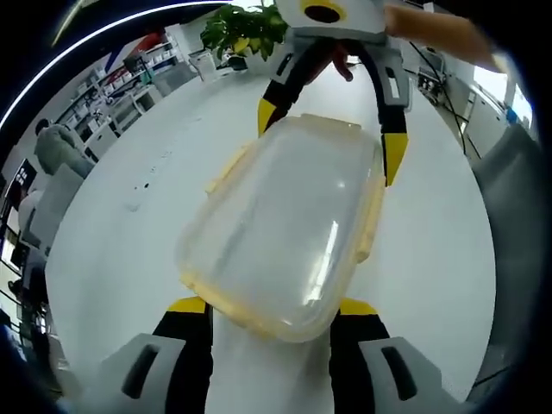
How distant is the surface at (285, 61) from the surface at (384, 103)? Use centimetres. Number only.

9.8

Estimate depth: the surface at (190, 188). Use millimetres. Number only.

246

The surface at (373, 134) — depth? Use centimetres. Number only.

24.9

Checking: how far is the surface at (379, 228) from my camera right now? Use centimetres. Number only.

16.7

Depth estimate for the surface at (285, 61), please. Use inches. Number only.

5.1

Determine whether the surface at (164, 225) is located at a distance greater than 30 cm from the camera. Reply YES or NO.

NO

